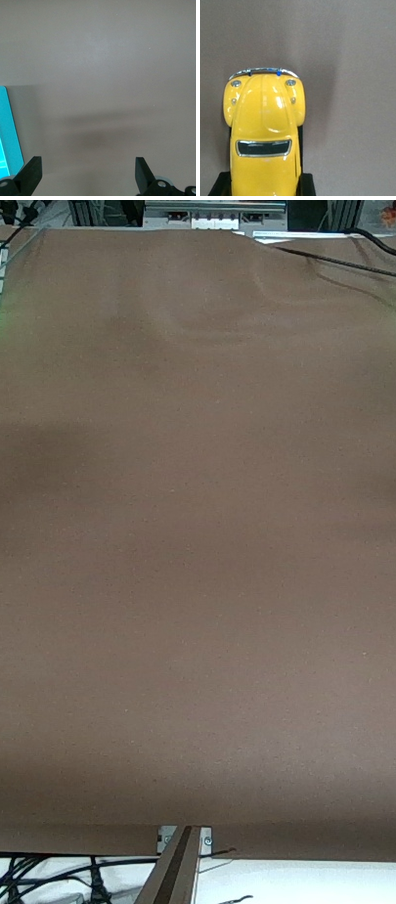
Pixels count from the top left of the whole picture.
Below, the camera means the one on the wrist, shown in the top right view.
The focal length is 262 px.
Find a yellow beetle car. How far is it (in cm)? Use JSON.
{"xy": [263, 152], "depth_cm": 13.8}
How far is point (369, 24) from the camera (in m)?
0.158
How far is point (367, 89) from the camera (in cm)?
16.4
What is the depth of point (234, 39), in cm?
15.5
